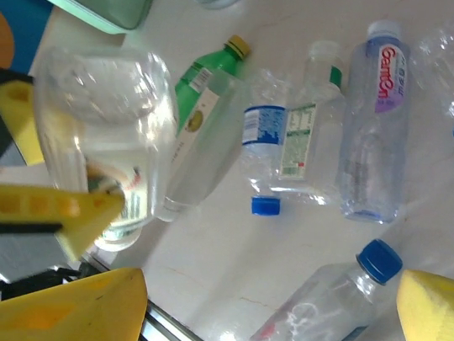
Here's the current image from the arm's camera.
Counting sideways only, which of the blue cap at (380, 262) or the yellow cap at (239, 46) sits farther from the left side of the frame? The blue cap
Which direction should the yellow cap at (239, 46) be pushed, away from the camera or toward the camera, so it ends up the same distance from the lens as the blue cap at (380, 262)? Toward the camera
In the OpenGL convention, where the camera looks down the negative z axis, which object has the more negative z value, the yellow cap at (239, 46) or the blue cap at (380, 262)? The yellow cap
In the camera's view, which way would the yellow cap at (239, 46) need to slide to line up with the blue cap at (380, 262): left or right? Right
